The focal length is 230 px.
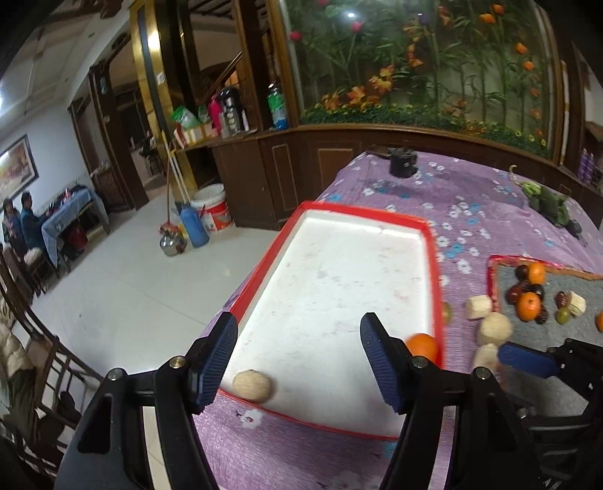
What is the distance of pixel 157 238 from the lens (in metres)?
2.031

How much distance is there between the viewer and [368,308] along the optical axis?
238mm

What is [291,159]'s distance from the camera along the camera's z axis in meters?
1.438

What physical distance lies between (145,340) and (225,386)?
4.434ft

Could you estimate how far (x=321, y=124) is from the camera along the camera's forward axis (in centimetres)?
126.2

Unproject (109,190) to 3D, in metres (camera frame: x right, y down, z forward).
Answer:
(-3.100, -1.062, 2.756)

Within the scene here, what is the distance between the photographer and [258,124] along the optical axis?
4.559 ft

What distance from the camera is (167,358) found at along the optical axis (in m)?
1.041

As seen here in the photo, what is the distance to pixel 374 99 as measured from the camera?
1.064 meters

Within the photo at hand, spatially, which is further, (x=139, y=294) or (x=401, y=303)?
(x=139, y=294)

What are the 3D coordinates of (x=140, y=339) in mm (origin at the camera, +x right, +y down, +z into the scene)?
(-988, 529, 1133)

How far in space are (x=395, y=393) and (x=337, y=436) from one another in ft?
0.424

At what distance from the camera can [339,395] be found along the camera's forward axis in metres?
0.172

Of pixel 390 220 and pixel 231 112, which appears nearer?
pixel 390 220

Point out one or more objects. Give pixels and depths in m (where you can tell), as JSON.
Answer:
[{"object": "purple flowered cloth", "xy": [471, 196], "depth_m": 0.401}, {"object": "pale beige chunk", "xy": [252, 385], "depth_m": 0.167}, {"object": "red-rimmed white tray", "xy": [433, 241]}]

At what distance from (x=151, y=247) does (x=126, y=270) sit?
1.139 ft

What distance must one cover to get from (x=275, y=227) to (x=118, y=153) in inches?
109.54

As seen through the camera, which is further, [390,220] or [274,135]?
[274,135]
